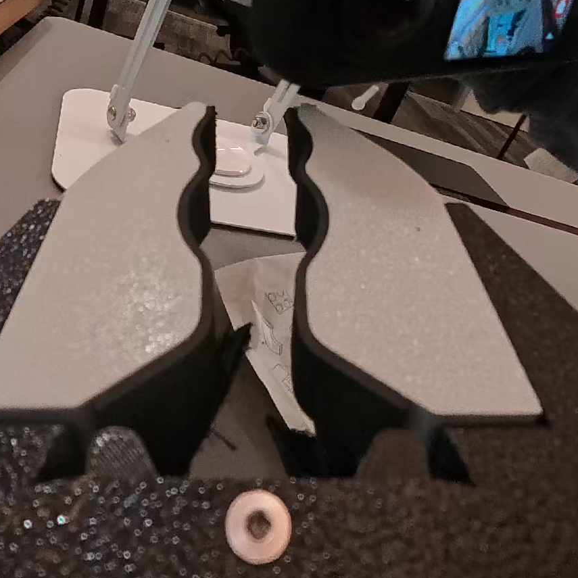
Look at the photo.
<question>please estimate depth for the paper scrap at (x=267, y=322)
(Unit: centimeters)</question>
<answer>28.1</answer>
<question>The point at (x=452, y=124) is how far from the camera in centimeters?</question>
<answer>387.0</answer>
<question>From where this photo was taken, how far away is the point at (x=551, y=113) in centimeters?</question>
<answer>21.7</answer>
